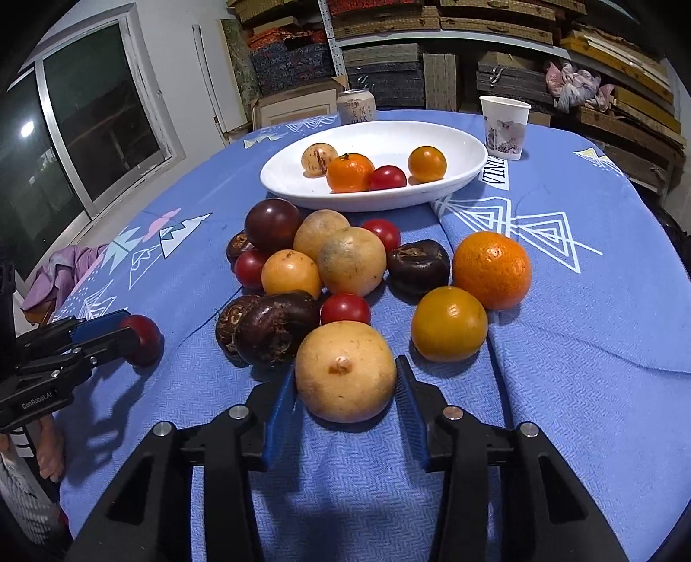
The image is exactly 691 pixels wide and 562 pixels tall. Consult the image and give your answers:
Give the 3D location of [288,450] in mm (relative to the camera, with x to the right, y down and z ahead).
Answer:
(-28, 81, 108)

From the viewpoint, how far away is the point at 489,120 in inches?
10.59

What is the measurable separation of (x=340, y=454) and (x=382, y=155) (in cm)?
33.1

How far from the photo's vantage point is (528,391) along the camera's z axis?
0.318ft

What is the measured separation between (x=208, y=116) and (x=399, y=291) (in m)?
1.634

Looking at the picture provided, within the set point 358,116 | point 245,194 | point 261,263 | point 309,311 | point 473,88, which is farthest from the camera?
point 473,88

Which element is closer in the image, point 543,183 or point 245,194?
point 543,183

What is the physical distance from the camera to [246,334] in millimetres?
117

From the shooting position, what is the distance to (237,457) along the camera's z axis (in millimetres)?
55

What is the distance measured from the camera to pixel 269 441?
2.58 inches

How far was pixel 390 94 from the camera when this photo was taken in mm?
1125

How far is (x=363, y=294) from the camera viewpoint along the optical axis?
0.152 meters

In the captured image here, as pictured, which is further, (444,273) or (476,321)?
(444,273)

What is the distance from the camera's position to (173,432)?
5.9 cm

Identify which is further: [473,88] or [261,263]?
[473,88]

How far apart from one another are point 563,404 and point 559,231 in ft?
0.519

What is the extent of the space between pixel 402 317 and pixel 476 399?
6.4cm

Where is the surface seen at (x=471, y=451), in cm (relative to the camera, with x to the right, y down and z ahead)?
(3.4, 4.6, 5.5)

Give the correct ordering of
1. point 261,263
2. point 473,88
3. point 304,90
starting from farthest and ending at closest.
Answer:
point 304,90 → point 473,88 → point 261,263

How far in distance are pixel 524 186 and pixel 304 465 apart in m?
0.318

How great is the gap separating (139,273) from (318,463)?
0.314 metres

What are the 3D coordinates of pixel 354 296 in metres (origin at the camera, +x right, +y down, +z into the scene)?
(0.005, 0.008, 0.142)

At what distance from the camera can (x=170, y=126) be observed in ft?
3.376
